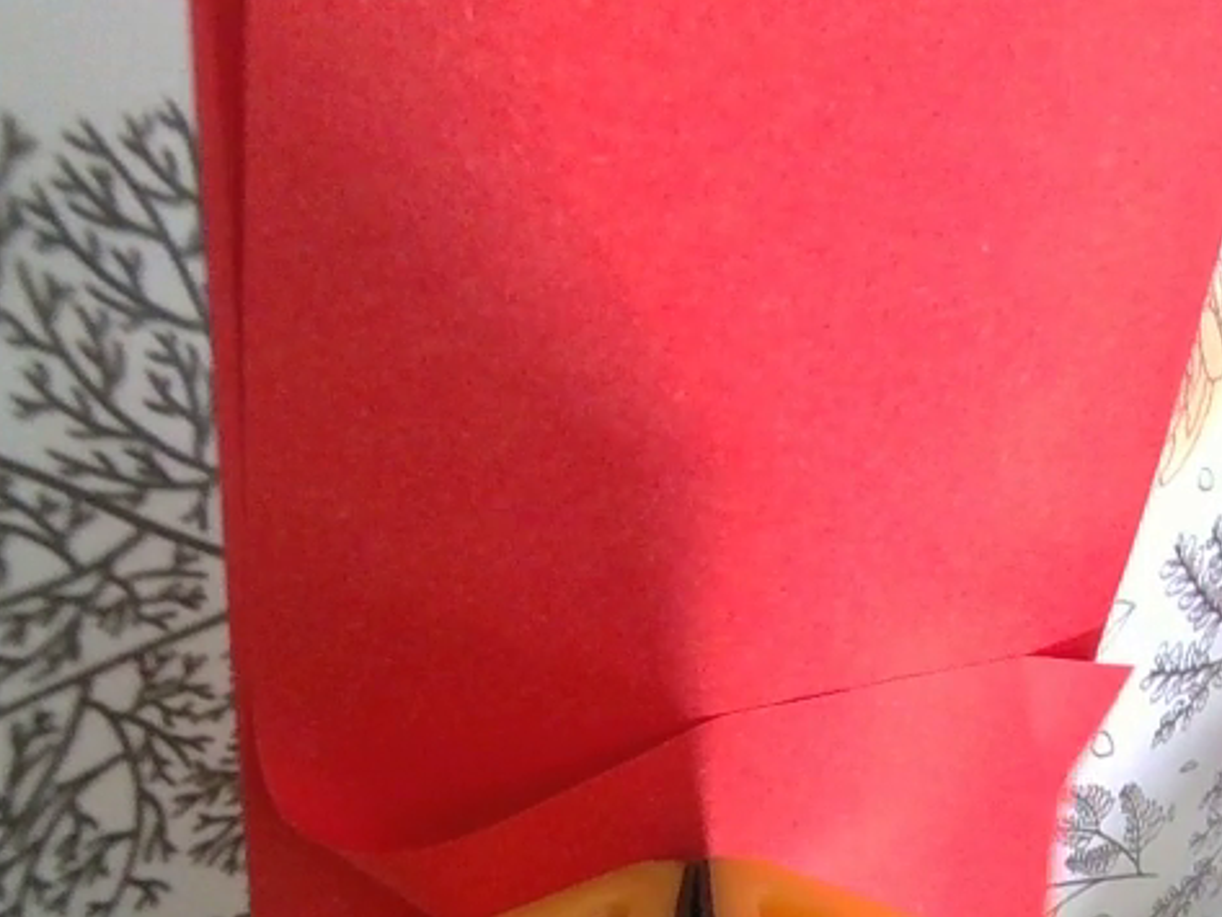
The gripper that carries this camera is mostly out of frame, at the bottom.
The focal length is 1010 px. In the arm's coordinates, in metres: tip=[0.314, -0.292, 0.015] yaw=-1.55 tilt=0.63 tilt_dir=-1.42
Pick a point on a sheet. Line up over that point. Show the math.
Sheet: pixel (714, 324)
Where the gripper would land: (684, 892)
Error right in the image ≈ 0.003 m
Error up in the image ≈ 0.053 m
Image right, in the arm's axes = (cos(yaw), sin(yaw)) = (cos(-1.55), sin(-1.55)) = (0.021, -1.000)
Image up, in the arm's axes = (-sin(yaw), cos(yaw)) = (1.000, 0.021)
Move = error right × image right + error up × image up = 0.003 × (0.021, -1.000) + 0.053 × (1.000, 0.021) = (0.053, -0.002) m
Goal = tip + move = (0.314, -0.292) + (0.053, -0.002) = (0.367, -0.294) m
Length of the move = √(0.053² + (-0.002)²) = 0.053 m
Already lined up (within 0.02 m)? 0.053 ≥ 0.02, so no
